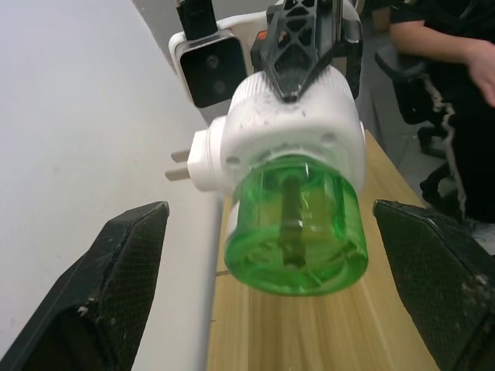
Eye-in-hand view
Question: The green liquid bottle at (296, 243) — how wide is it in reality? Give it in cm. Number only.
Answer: 4

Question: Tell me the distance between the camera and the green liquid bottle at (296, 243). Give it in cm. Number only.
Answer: 9

